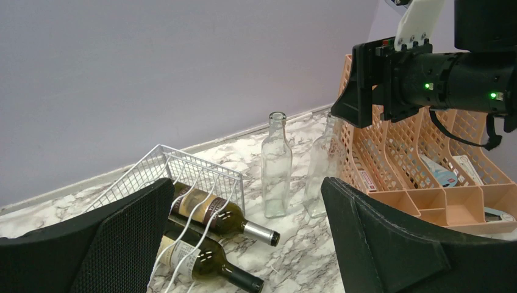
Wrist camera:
distance from camera to the wine bottle near column 228, row 225: 51.7 cm.
the label near column 175, row 253 lateral side: Left.
the label near column 175, row 253 depth: 45.7 cm.
